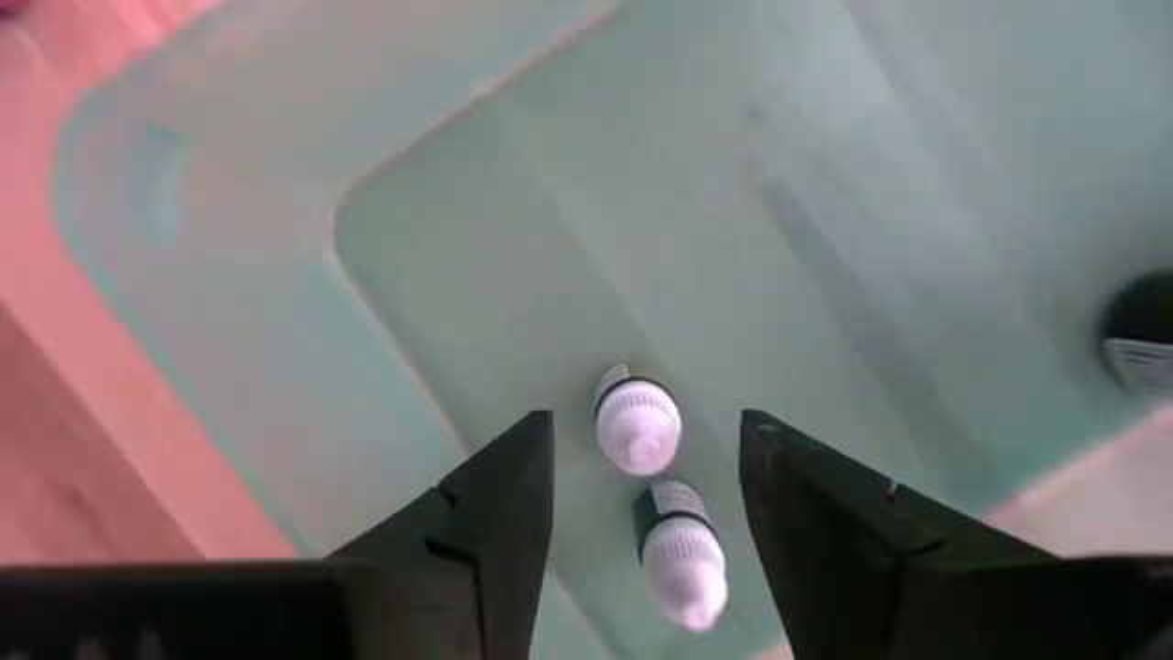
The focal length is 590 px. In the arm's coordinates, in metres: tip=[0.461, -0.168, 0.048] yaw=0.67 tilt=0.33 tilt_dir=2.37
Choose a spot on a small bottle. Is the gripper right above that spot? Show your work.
Small bottle: at (682, 558)
Where the gripper would land: (648, 420)
Offset right in the picture ≈ 0.007 m
Offset up in the picture ≈ -0.030 m
Picture right, in the arm's axes = (cos(yaw), sin(yaw)) = (cos(0.67), sin(0.67)) = (0.784, 0.621)
Picture up, in the arm's axes = (-sin(yaw), cos(yaw)) = (-0.621, 0.784)
Move = offset right × picture right + offset up × picture up = 0.007 × (0.784, 0.621) + (-0.030) × (-0.621, 0.784) = (0.024, -0.019) m
Goal = tip + move = (0.461, -0.168) + (0.024, -0.019) = (0.485, -0.187) m
Distance to move = √(0.024² + (-0.019)²) = 0.031 m
Lined up (within 0.02 m)? 0.031 ≥ 0.02, so no
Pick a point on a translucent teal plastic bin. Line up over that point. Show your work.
Translucent teal plastic bin: at (816, 200)
Where the gripper would land: (648, 420)
Offset right in the picture ≈ 0.045 m
Offset up in the picture ≈ 0.051 m
Picture right, in the arm's axes = (cos(yaw), sin(yaw)) = (cos(0.67), sin(0.67)) = (0.784, 0.621)
Picture up, in the arm's axes = (-sin(yaw), cos(yaw)) = (-0.621, 0.784)
Move = offset right × picture right + offset up × picture up = 0.045 × (0.784, 0.621) + 0.051 × (-0.621, 0.784) = (0.004, 0.068) m
Goal = tip + move = (0.461, -0.168) + (0.004, 0.068) = (0.465, -0.100) m
Distance to move = √(0.004² + 0.068²) = 0.068 m
Lined up already (within 0.02 m)? 0.068 ≥ 0.02, so no
